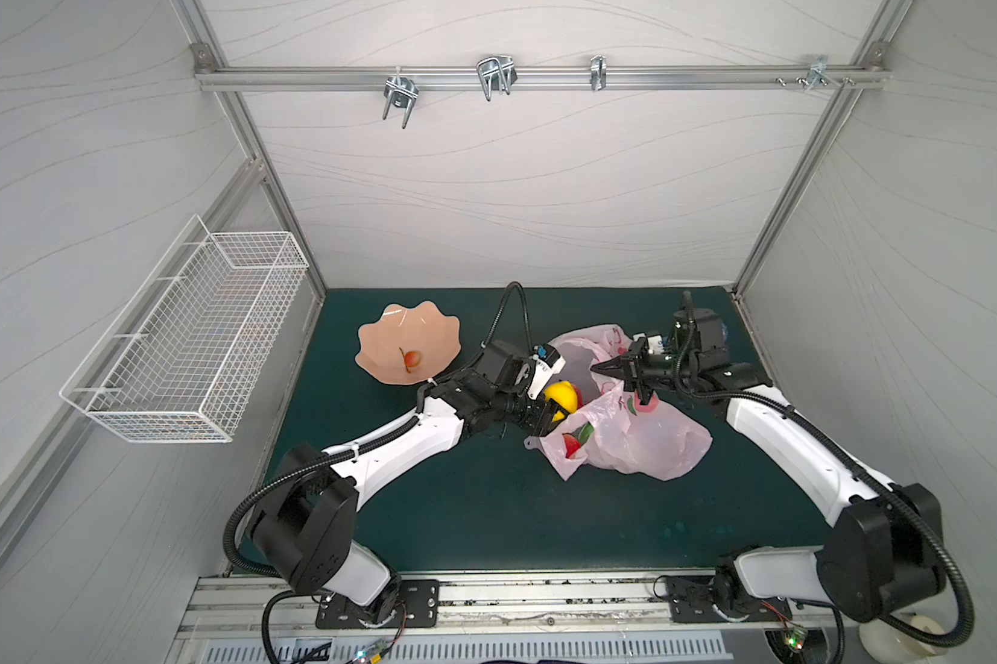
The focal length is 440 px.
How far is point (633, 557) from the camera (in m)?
0.814
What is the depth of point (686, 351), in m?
0.655
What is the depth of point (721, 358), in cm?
65.2
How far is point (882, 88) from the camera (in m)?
0.817
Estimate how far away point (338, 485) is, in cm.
43.8
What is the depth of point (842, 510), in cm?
44.7
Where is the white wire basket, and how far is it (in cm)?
(177, 368), 68.5 cm
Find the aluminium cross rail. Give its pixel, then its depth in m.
(207, 77), 0.788 m
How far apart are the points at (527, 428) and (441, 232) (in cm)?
60.3
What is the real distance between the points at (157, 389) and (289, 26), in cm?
66.0
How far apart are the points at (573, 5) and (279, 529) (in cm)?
89.1
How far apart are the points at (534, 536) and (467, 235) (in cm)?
72.0
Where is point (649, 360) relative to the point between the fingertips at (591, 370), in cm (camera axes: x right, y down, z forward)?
8.1, -2.3, -7.6
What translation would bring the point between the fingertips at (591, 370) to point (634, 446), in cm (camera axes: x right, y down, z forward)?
6.5, 12.6, -4.5
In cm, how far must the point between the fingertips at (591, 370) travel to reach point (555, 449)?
15.9
